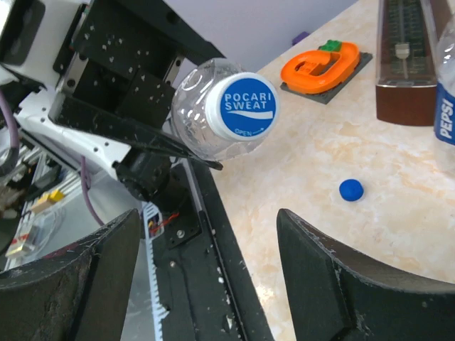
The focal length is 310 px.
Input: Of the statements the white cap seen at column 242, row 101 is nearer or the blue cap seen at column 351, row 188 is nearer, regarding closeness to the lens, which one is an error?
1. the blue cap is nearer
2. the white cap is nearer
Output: 1. the blue cap is nearer
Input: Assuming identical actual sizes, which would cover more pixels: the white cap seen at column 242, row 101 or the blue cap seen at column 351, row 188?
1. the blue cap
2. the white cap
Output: 2. the white cap
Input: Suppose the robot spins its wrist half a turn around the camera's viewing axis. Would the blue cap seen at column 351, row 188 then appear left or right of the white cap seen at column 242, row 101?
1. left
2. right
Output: 1. left
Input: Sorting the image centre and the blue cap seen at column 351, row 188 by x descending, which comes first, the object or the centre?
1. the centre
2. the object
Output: 2. the object
